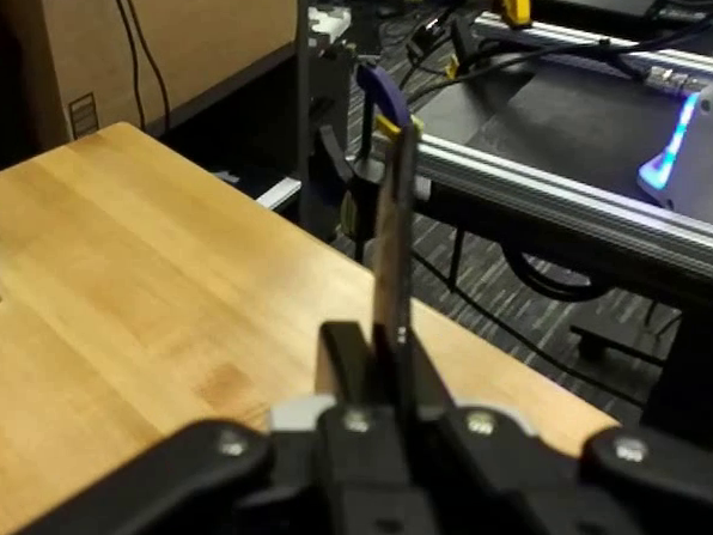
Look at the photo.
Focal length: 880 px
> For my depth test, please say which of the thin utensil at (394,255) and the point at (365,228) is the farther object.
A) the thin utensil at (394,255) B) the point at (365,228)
B) the point at (365,228)
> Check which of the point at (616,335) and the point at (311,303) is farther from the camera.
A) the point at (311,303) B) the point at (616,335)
B) the point at (616,335)
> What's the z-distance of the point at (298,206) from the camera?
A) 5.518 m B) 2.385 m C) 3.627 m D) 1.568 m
D) 1.568 m
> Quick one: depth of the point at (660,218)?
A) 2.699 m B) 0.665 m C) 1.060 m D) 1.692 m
B) 0.665 m
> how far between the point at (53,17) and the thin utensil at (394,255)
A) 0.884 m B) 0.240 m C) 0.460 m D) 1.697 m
A) 0.884 m
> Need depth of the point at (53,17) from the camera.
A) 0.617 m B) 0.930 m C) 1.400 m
B) 0.930 m
